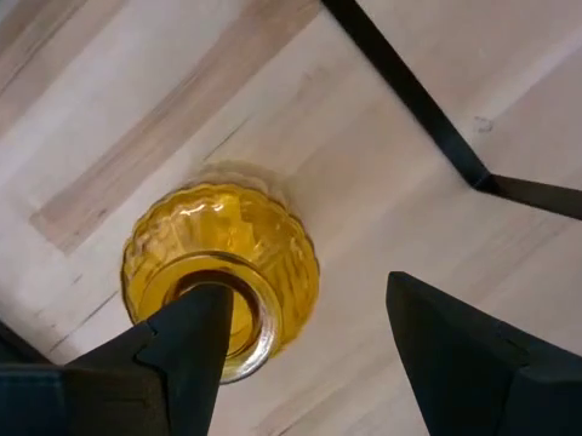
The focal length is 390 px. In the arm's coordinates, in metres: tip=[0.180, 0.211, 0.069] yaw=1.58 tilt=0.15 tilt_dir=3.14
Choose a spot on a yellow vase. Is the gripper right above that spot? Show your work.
Yellow vase: at (220, 273)
Spot straight below the gripper: (301, 226)
Offset right in the picture ≈ -0.026 m
Offset up in the picture ≈ 0.004 m
Picture right, in the arm's axes = (cos(yaw), sin(yaw)) = (cos(1.58), sin(1.58)) = (-0.009, 1.000)
Picture up, in the arm's axes = (-sin(yaw), cos(yaw)) = (-1.000, -0.009)
Move = offset right * picture right + offset up * picture up = -0.026 * (-0.009, 1.000) + 0.004 * (-1.000, -0.009) = (-0.004, -0.026) m
Target = tip + move = (0.180, 0.211) + (-0.004, -0.026) = (0.176, 0.185) m
Distance to move = sqrt((-0.004)^2 + (-0.026)^2) = 0.026 m
Lined up (within 0.02 m)? 0.026 >= 0.02, so no
